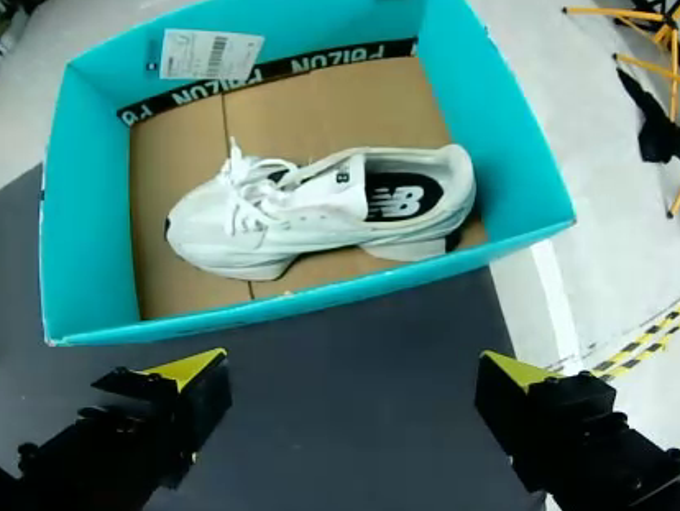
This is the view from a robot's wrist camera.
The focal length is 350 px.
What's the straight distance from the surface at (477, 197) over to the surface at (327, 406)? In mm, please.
265 millimeters
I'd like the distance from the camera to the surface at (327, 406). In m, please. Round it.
0.33 meters
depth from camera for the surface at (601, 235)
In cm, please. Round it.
112 centimeters
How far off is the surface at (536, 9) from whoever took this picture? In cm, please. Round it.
134 centimeters
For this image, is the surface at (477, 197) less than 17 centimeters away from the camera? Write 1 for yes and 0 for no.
0
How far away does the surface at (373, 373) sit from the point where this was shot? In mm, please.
333 millimeters
